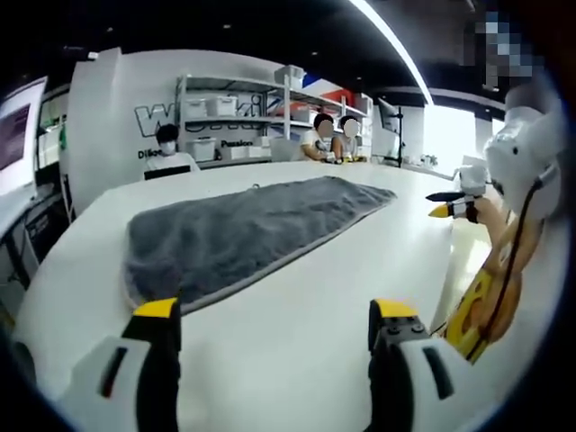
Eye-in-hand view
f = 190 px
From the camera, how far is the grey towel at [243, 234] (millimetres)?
roughly 283 millimetres
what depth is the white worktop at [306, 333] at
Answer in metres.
roughly 0.140 metres
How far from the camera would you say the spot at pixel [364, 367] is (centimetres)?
roughly 10.1 centimetres
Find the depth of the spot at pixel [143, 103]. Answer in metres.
roughly 1.672 metres
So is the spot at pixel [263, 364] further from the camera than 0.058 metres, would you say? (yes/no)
yes
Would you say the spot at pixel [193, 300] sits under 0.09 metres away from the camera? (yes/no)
no
